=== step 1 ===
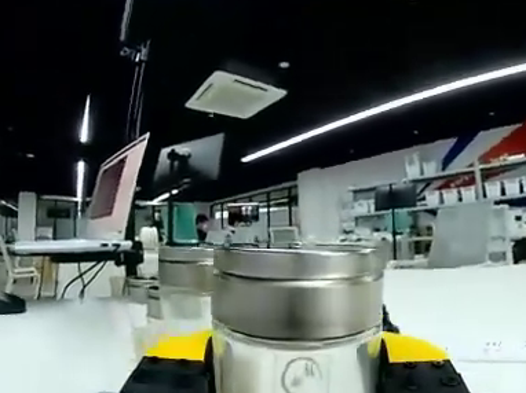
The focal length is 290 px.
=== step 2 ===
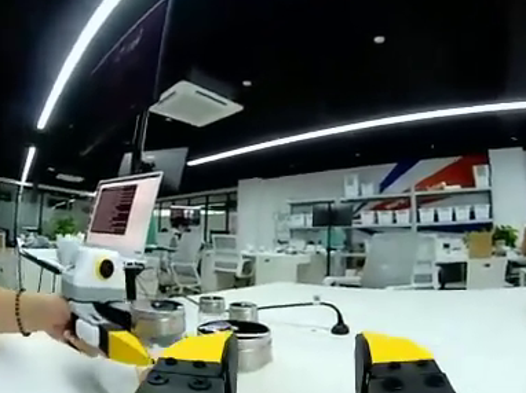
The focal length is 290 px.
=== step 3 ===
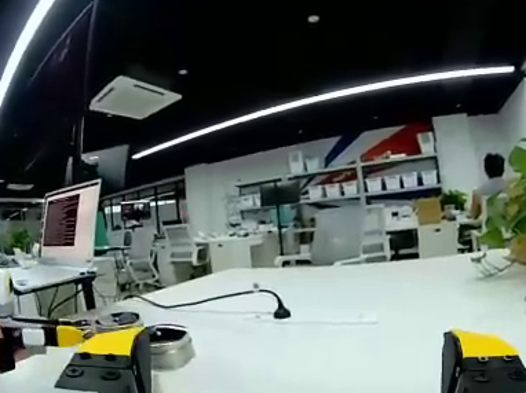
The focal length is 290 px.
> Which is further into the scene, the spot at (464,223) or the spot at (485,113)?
The spot at (485,113)
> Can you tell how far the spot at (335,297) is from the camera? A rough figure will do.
0.7 m
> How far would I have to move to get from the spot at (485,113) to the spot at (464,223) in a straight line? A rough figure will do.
3.4 m
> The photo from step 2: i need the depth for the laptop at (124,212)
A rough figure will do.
0.8 m
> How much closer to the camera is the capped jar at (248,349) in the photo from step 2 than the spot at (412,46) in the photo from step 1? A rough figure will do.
2.2 m
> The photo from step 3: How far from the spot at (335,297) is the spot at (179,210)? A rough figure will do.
5.1 m
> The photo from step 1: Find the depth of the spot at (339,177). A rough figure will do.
5.4 m
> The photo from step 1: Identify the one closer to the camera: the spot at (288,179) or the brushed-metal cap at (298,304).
The brushed-metal cap at (298,304)
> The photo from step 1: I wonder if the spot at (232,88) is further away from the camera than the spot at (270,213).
No
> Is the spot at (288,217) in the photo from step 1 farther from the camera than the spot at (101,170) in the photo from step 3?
Yes
